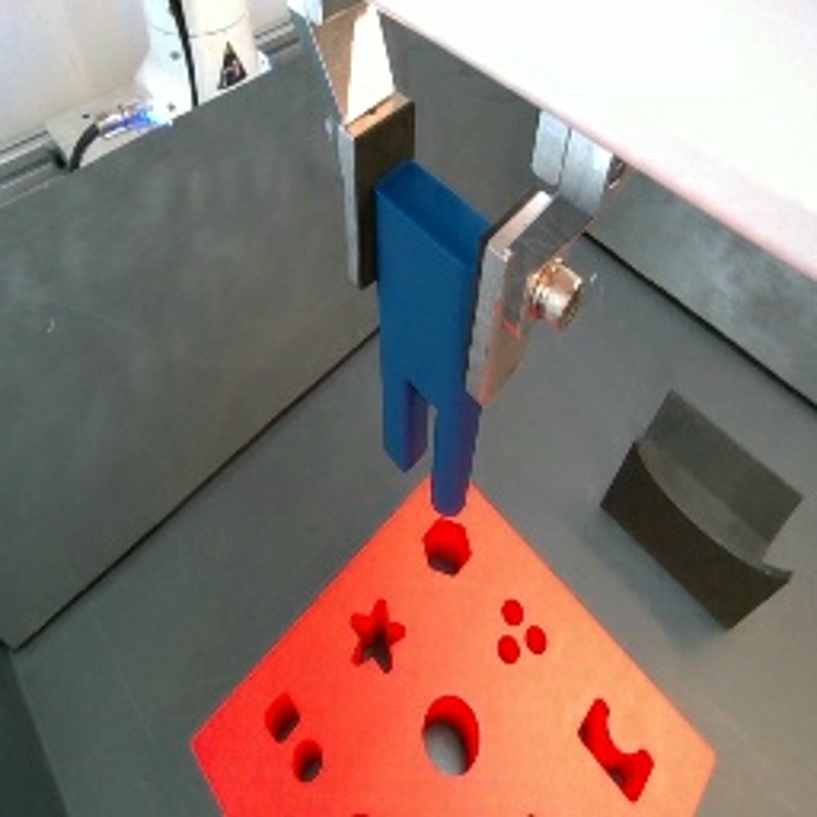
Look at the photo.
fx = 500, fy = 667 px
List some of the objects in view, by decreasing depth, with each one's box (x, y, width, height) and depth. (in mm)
- black curved block: [603, 393, 198, 233]; 444 mm
- red board with holes: [195, 482, 520, 335]; 323 mm

